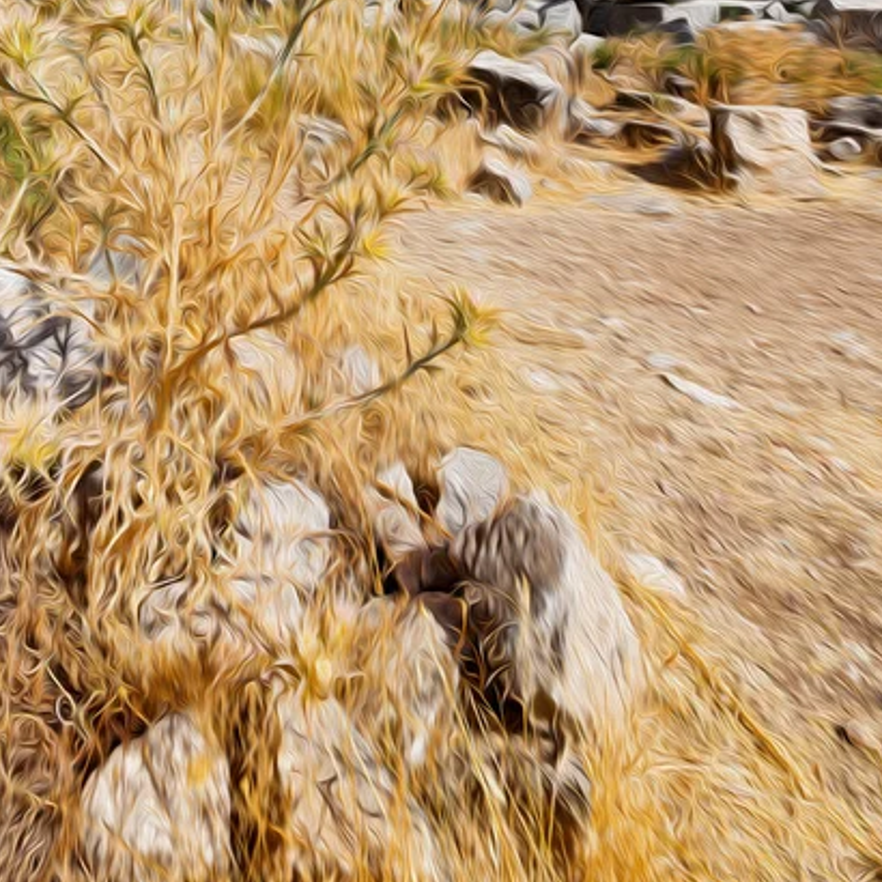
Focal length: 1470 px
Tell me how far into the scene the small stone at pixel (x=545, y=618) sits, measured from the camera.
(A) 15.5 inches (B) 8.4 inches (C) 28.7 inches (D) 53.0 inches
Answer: (D)
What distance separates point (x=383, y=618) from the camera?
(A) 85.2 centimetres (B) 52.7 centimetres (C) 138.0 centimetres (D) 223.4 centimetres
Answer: (C)
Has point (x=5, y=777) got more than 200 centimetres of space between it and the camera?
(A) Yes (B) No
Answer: (B)
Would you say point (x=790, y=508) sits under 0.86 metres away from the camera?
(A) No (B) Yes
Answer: (A)
